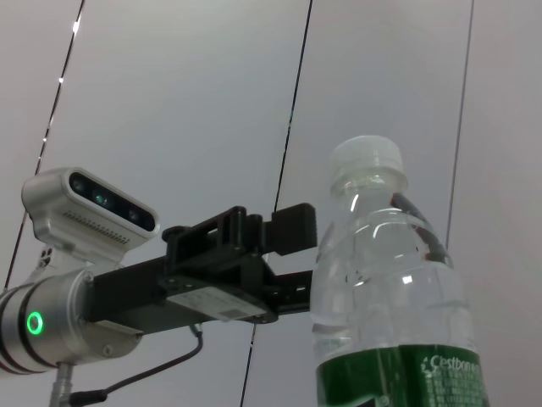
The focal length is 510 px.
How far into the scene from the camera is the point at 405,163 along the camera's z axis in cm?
68.6

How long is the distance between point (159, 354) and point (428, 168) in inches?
19.64

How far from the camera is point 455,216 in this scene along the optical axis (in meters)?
0.599

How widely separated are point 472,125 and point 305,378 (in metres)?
0.422

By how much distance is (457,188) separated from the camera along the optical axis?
1.987ft

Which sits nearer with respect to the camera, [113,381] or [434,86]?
[434,86]

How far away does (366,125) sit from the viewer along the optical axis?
775 millimetres

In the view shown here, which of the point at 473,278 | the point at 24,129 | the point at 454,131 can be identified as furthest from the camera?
the point at 24,129

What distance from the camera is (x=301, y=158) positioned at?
0.902m

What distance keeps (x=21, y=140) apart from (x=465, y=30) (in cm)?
61.8

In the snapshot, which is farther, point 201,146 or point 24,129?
point 201,146

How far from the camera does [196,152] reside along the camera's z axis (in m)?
0.865

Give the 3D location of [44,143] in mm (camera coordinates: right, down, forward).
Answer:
(-336, -88, 749)

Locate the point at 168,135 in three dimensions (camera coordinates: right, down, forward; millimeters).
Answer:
(-177, -114, 843)

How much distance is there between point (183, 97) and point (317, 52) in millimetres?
262

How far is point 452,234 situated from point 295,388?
34.5 centimetres

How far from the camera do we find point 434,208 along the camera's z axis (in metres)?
0.627

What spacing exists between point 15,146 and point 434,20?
1.987ft

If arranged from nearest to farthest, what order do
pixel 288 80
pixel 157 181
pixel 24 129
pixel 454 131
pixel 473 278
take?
1. pixel 473 278
2. pixel 454 131
3. pixel 24 129
4. pixel 157 181
5. pixel 288 80

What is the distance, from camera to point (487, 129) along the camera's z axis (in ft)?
1.941

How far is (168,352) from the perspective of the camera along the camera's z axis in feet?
2.700

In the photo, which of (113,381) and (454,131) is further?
(113,381)

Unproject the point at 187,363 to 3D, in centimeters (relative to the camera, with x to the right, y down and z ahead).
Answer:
(-14.5, 25.7, 83.8)
